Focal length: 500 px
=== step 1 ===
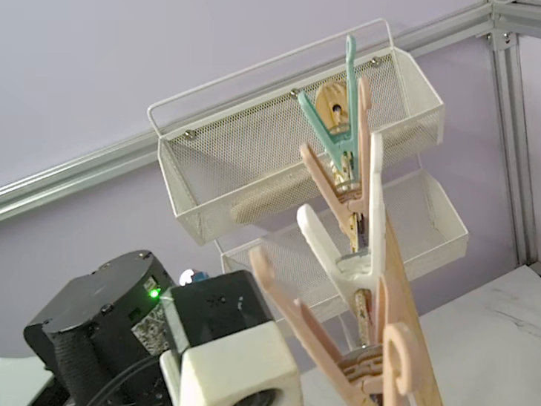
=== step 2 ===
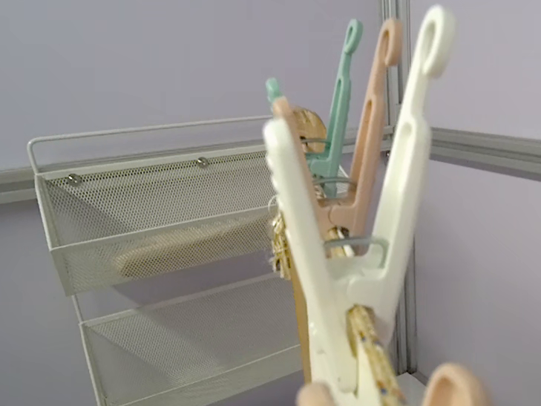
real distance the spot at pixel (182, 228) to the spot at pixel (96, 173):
15.8 centimeters.
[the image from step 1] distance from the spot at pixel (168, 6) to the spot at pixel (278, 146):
18.9 centimeters.
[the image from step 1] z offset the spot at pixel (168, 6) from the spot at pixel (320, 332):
49.3 centimeters.
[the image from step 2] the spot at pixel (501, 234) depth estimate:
61.8 centimeters.
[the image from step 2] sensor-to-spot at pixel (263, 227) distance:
60.1 centimeters.
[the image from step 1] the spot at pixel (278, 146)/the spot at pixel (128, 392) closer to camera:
The spot at pixel (128, 392).
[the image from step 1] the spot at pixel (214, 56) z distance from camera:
69.0 centimeters.
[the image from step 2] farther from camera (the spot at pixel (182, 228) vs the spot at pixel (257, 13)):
The spot at pixel (257, 13).
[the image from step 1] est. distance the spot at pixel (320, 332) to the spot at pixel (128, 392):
13.3 centimeters.
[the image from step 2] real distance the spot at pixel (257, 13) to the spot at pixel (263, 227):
27.2 centimeters.
